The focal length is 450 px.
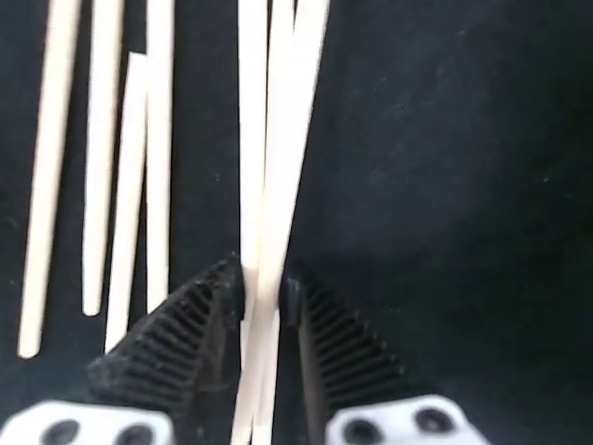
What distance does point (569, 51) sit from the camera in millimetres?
111

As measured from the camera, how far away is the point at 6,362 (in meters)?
0.15

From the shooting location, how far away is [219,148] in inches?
4.71

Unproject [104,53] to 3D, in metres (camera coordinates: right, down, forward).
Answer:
(-0.047, -0.041, 0.109)

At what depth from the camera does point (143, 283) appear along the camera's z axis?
0.14m

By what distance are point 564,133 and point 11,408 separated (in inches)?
7.49

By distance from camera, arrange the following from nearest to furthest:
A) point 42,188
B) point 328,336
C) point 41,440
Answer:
point 41,440 → point 328,336 → point 42,188

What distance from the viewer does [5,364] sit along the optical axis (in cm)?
14.7

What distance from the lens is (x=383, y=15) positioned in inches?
4.24

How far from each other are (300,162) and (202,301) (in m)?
0.04

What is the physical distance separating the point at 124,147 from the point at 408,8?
79mm

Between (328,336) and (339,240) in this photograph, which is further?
(339,240)

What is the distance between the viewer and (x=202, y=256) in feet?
0.43

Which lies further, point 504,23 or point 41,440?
point 504,23

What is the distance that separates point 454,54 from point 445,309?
0.07 m

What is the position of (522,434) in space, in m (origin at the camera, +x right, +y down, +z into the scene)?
(0.076, 0.071, 0.156)

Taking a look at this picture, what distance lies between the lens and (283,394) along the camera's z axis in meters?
0.15

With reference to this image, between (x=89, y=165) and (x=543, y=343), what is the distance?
0.14 m

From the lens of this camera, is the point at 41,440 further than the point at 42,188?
No

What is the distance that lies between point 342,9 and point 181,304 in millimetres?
79

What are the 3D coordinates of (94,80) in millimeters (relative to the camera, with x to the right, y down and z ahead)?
(-50, -35, 112)

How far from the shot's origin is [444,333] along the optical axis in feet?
0.46

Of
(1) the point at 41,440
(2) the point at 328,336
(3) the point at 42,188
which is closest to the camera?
(1) the point at 41,440
